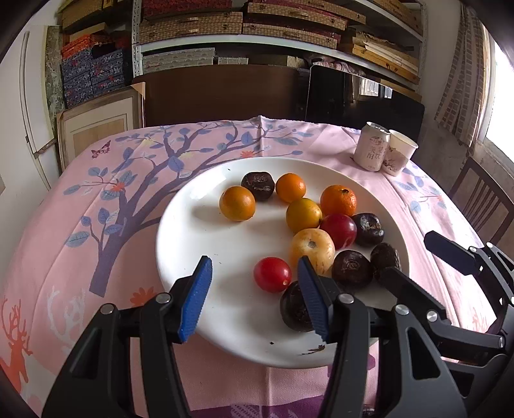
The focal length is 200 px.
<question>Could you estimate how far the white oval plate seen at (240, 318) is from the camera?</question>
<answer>137 mm</answer>
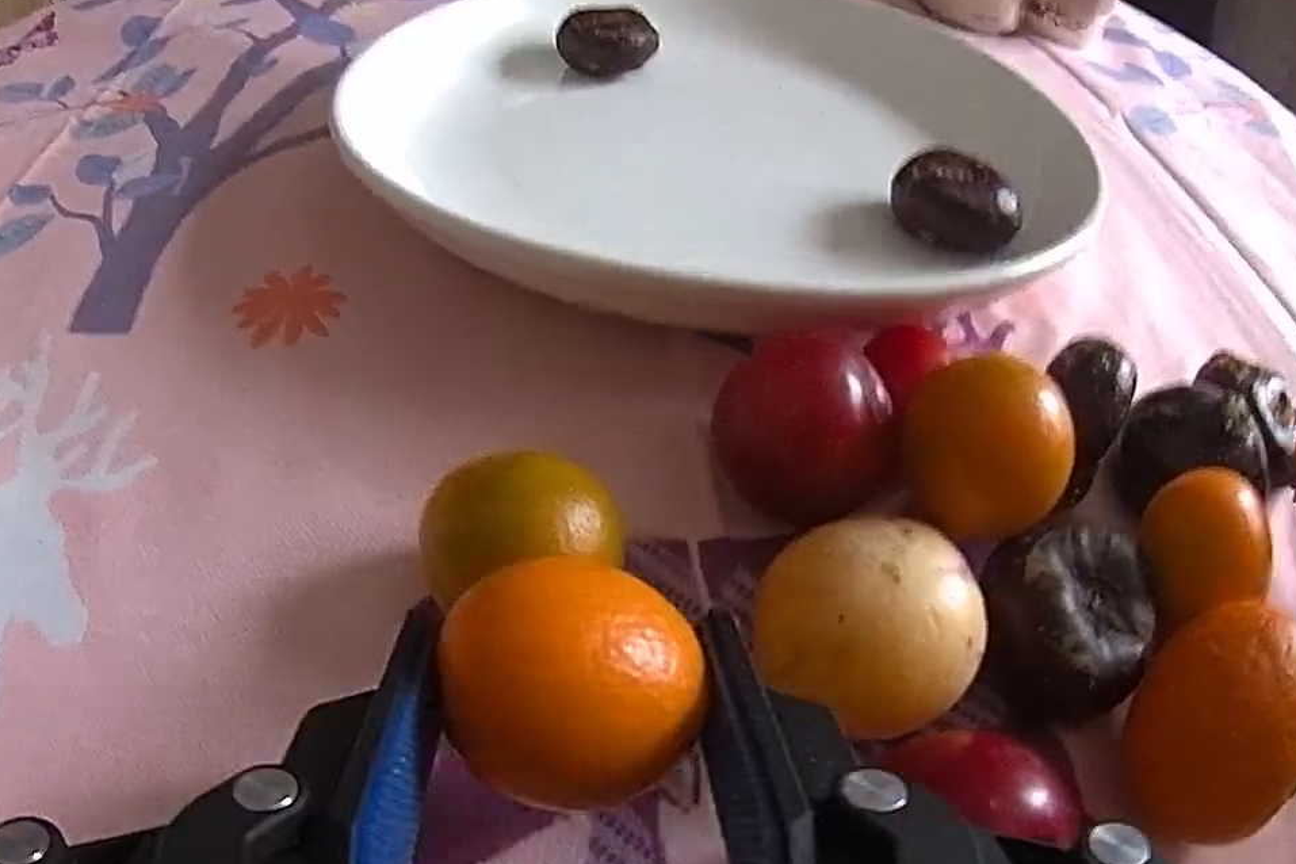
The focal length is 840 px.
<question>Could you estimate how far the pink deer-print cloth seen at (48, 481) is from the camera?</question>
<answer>180 mm</answer>
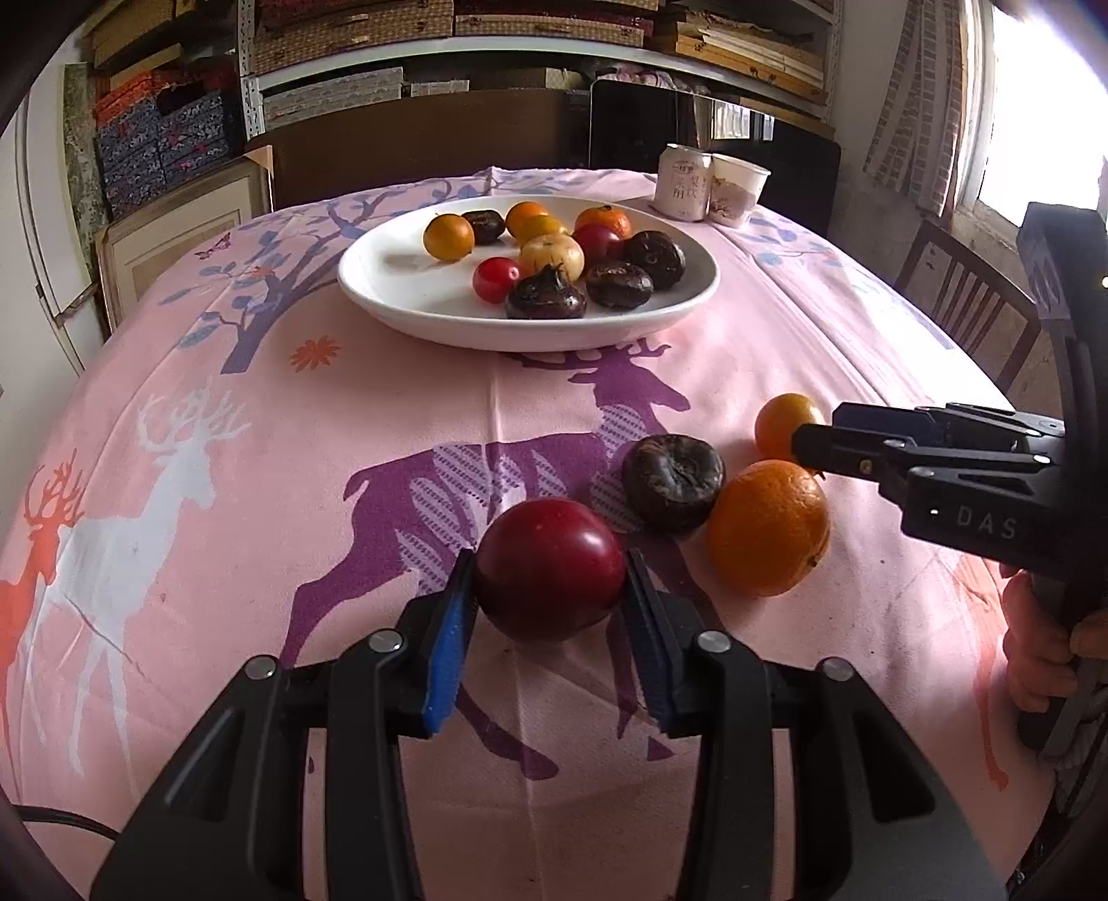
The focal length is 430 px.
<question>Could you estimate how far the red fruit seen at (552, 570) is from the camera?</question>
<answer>97 mm</answer>
